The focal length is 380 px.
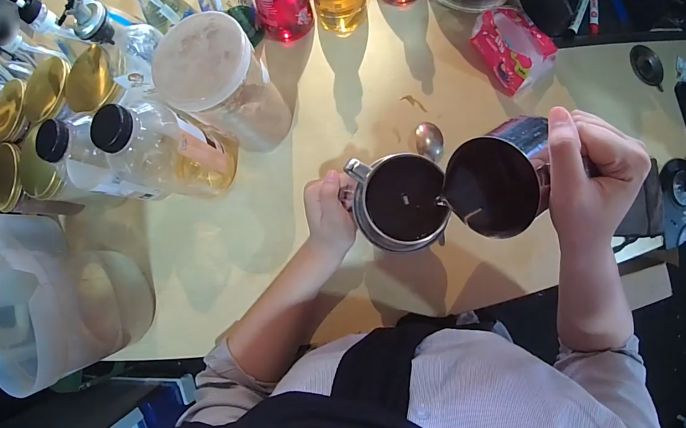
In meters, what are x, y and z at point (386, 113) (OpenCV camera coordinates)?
(0.056, -0.132, 0.485)

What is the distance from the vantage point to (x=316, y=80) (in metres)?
0.50

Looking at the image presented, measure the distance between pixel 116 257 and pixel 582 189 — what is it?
56.0cm

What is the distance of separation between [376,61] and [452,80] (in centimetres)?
10.7

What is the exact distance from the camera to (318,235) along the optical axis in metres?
0.40

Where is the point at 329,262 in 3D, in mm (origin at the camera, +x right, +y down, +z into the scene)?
(-15, 53, 410)

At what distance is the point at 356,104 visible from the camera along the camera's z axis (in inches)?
19.25

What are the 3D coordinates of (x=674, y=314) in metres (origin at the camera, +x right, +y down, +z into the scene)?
(1.636, 0.555, 1.331)

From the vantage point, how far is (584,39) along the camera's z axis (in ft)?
1.43

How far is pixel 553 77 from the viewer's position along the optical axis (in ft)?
1.54

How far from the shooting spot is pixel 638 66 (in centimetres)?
45.2

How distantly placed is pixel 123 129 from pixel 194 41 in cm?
9.6

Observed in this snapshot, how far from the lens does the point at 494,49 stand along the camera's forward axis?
1.479 ft

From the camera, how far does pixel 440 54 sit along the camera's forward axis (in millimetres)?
482

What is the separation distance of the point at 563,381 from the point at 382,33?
1.554 feet

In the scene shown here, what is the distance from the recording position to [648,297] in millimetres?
1051
